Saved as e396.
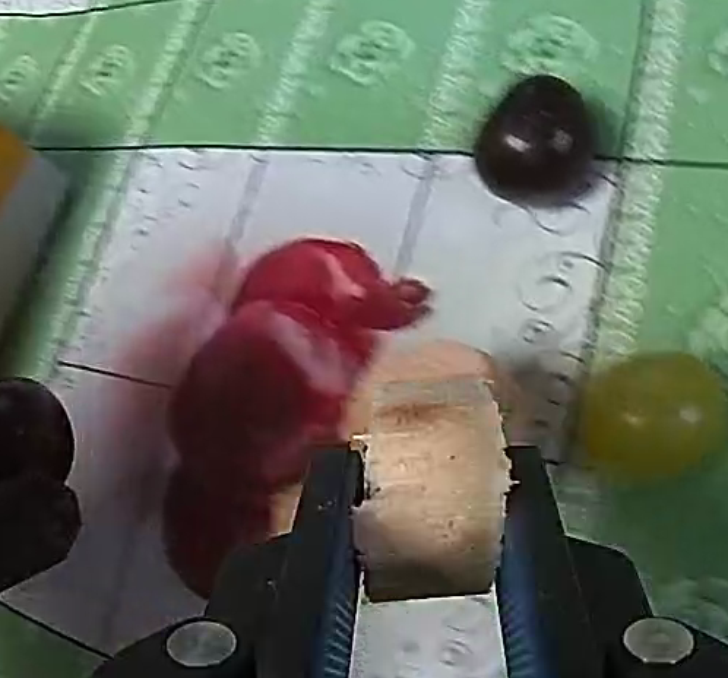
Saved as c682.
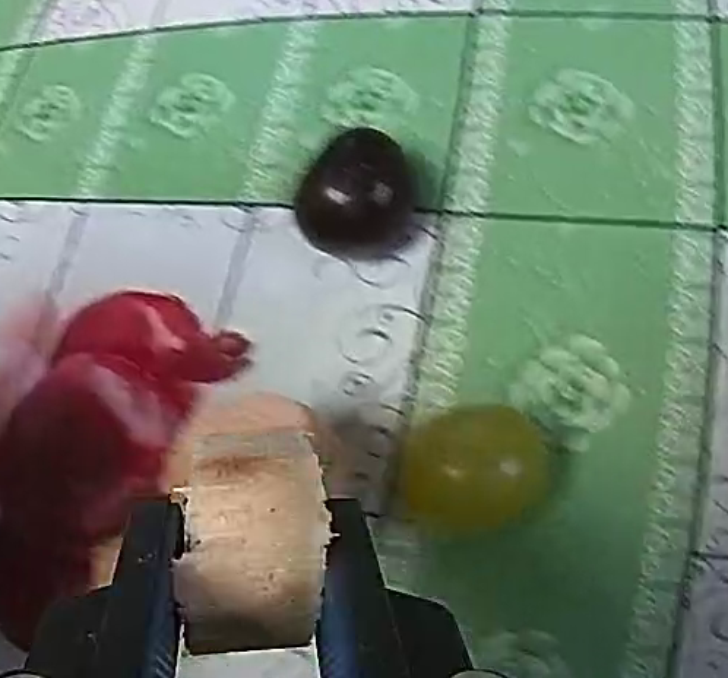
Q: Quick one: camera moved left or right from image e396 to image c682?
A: Right
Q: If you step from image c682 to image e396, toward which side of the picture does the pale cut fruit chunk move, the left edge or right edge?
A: Right edge
